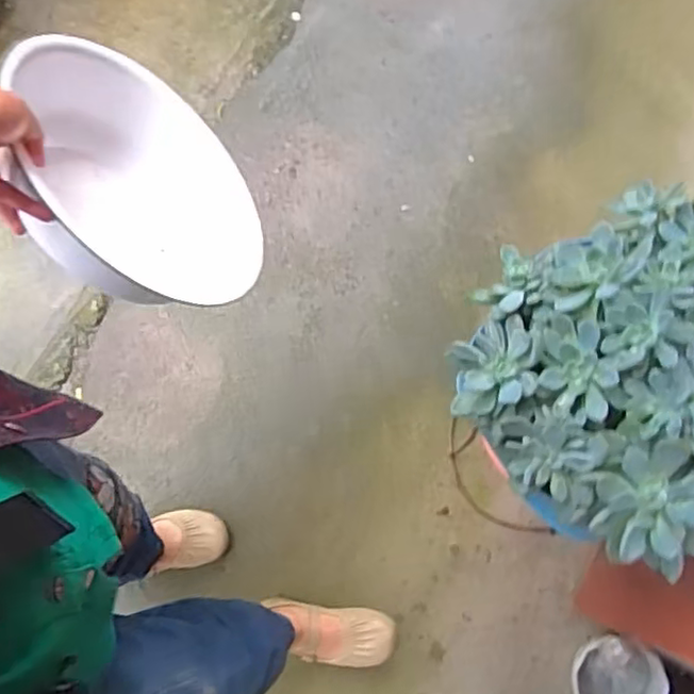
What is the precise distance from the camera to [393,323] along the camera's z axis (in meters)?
1.268

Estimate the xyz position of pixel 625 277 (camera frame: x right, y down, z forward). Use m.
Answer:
(0.270, -0.067, 0.663)

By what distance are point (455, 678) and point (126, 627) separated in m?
0.627

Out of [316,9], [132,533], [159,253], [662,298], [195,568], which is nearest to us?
[662,298]

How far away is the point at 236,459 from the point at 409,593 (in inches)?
15.15

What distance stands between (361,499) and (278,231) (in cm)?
53.6

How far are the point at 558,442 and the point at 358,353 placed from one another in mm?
644

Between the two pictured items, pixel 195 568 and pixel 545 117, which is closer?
pixel 195 568

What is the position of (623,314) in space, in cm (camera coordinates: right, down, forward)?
(25.6, -3.0, 63.4)

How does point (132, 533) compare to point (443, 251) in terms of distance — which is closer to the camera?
point (132, 533)

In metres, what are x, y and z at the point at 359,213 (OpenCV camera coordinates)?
(0.025, -0.258, 1.348)

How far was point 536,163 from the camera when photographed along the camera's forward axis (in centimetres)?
133.3

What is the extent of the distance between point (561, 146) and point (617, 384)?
83.5 cm

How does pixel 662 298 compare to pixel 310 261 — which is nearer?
pixel 662 298

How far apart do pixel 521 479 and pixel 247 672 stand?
1.439 feet

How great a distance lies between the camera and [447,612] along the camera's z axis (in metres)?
1.144

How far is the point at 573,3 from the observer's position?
145.4 centimetres

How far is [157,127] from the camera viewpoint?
0.794 metres

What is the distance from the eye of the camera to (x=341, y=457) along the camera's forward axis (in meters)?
1.228

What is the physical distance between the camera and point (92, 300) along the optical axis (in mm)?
1354

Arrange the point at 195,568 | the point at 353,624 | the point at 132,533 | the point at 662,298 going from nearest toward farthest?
the point at 662,298 < the point at 132,533 < the point at 353,624 < the point at 195,568

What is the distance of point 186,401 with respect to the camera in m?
1.290

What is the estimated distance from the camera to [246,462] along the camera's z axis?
1248 mm
